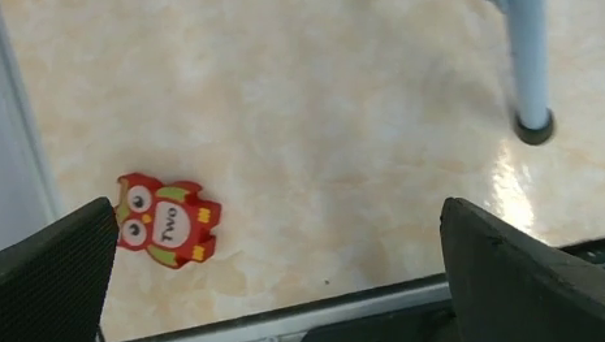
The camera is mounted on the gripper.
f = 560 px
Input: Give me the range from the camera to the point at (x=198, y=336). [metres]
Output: Roughly 0.386m
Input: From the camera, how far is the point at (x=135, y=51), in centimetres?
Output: Roughly 36.7cm
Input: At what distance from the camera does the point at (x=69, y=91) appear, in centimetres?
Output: Roughly 38.4cm
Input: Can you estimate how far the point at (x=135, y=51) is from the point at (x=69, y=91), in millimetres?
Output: Roughly 60mm
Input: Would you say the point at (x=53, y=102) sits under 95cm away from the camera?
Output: Yes
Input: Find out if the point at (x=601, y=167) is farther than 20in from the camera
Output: No
